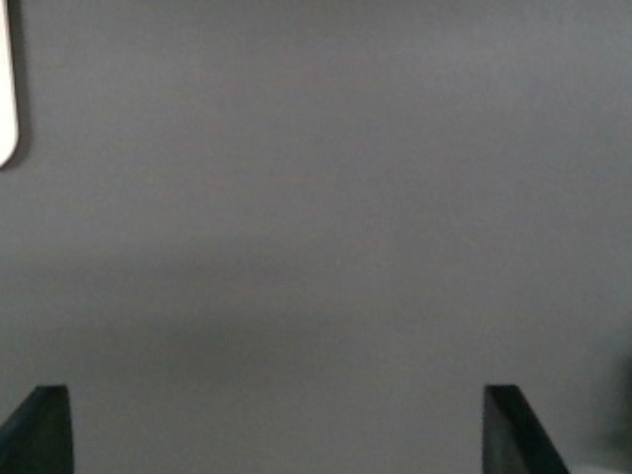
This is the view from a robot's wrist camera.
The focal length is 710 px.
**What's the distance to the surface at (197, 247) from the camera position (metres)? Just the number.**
0.600

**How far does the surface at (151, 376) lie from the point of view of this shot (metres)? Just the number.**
0.631

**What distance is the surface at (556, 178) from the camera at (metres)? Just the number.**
0.559

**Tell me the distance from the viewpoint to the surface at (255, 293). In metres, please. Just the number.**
0.604

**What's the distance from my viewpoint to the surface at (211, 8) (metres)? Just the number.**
0.553

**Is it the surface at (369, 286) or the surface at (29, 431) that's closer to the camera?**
surface at (29, 431)

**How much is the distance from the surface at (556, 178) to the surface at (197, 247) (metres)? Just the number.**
0.301

